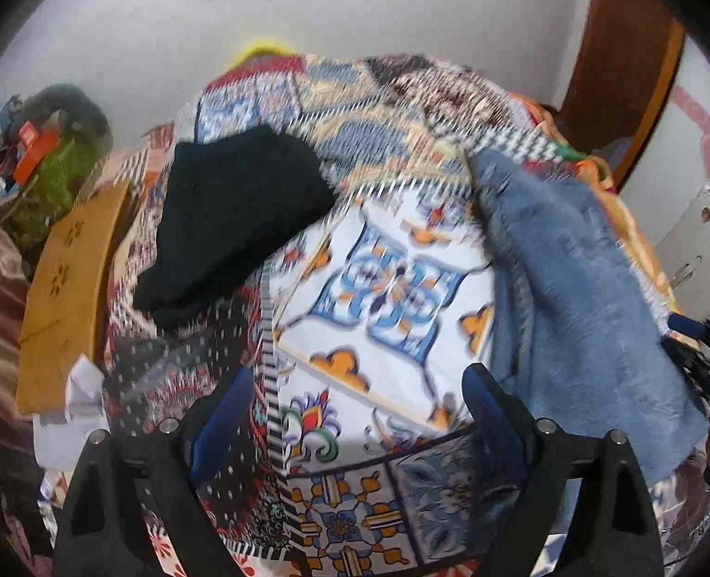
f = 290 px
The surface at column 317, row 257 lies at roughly 22.0 cm from the camera.
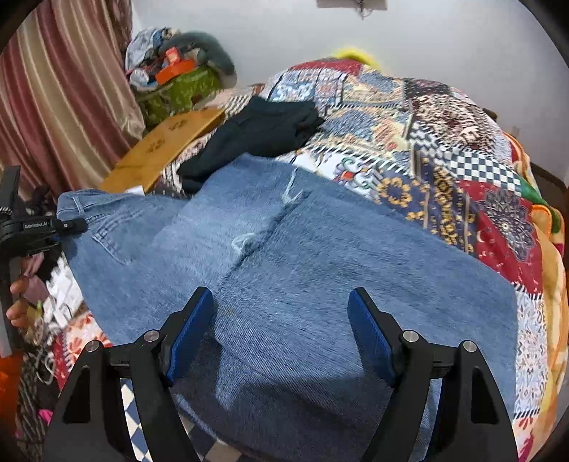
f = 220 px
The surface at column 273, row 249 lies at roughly 14.5 cm from the camera.
